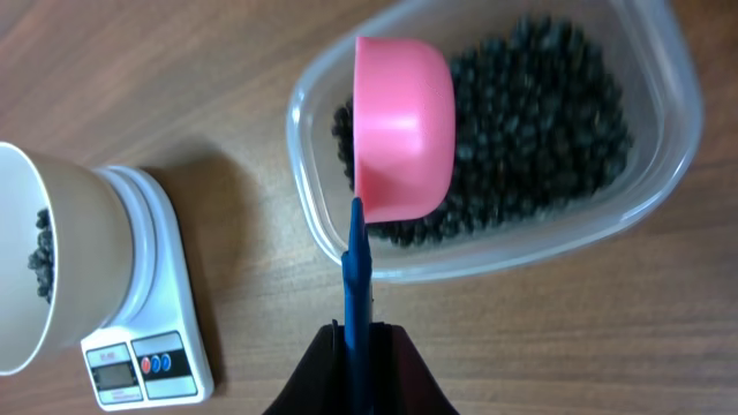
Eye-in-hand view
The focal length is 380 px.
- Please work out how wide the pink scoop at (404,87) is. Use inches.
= 1.4
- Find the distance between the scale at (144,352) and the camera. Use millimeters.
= 322
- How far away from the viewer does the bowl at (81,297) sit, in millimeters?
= 250
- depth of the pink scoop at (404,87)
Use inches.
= 4.9
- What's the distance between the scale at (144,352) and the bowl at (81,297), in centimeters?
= 9.6
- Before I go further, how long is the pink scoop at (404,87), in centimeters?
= 6.6
